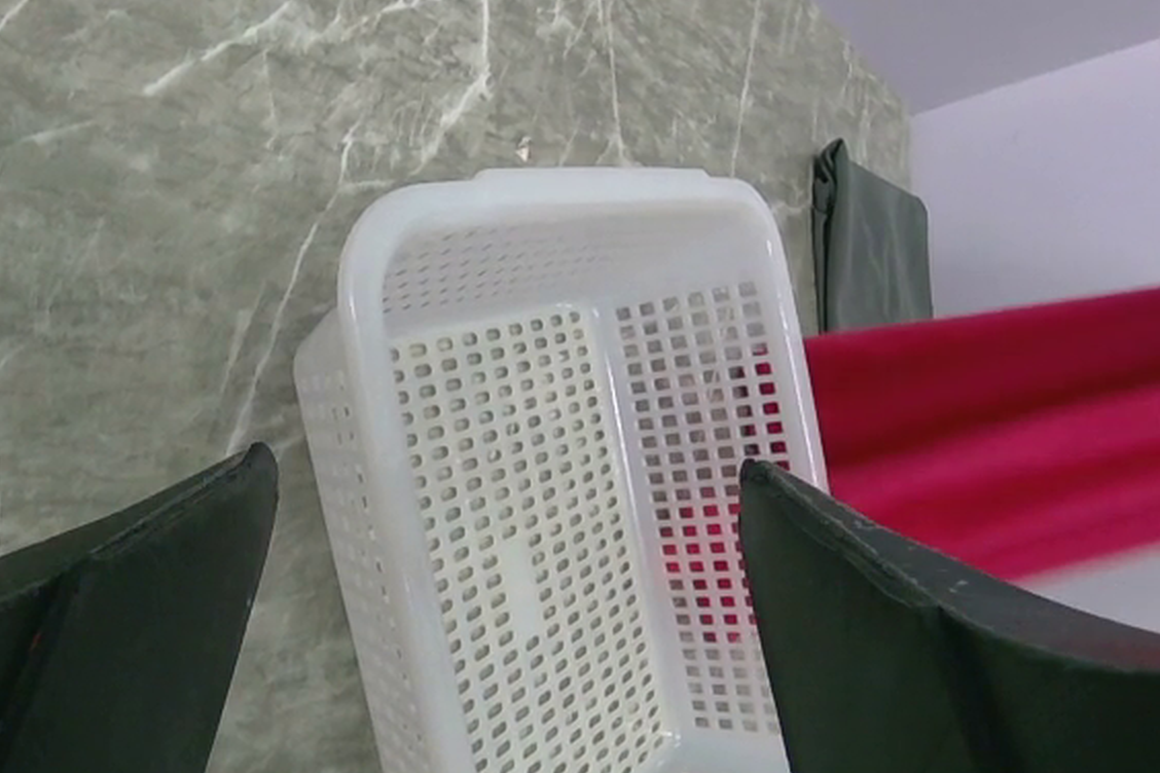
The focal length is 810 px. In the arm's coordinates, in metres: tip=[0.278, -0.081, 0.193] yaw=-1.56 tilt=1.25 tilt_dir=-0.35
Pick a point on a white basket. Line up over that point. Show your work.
White basket: pixel (550, 362)
Spot straight below the gripper: (132, 501)
Offset right in the image ≈ 0.204 m
Offset up in the image ≈ 0.083 m
Image right, in the arm's axes = (cos(yaw), sin(yaw)) = (cos(-1.56), sin(-1.56)) = (0.011, -1.000)
Image up, in the arm's axes = (-sin(yaw), cos(yaw)) = (1.000, 0.011)
Move = offset right * image right + offset up * image up = 0.204 * (0.011, -1.000) + 0.083 * (1.000, 0.011) = (0.085, -0.203) m
Goal = tip + move = (0.278, -0.081) + (0.085, -0.203) = (0.363, -0.284) m
Distance to move = sqrt(0.085^2 + (-0.203)^2) = 0.220 m
Already lined up (within 0.02 m)? 0.220 >= 0.02, so no
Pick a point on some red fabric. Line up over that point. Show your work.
Red fabric: pixel (984, 403)
Spot straight below the gripper: (132, 501)
Offset right in the image ≈ 0.428 m
Offset up in the image ≈ 0.073 m
Image right, in the arm's axes = (cos(yaw), sin(yaw)) = (cos(-1.56), sin(-1.56)) = (0.011, -1.000)
Image up, in the arm's axes = (-sin(yaw), cos(yaw)) = (1.000, 0.011)
Move = offset right * image right + offset up * image up = 0.428 * (0.011, -1.000) + 0.073 * (1.000, 0.011) = (0.078, -0.427) m
Goal = tip + move = (0.278, -0.081) + (0.078, -0.427) = (0.356, -0.508) m
Distance to move = sqrt(0.078^2 + (-0.427)^2) = 0.434 m
Already lined up (within 0.02 m)? 0.434 >= 0.02, so no
